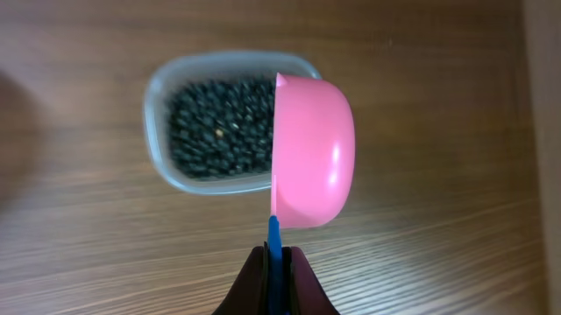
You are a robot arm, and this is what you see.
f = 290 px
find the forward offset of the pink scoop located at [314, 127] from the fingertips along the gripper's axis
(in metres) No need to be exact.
0.04 metres.
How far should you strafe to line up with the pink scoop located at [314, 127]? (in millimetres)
Right: 15 millimetres.
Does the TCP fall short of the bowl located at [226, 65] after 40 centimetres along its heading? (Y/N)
N.
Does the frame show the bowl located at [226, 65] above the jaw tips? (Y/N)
Y.
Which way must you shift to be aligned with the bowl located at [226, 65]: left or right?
Left.
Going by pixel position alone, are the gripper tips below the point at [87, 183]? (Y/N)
Y.
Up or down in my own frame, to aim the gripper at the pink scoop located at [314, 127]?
Up.
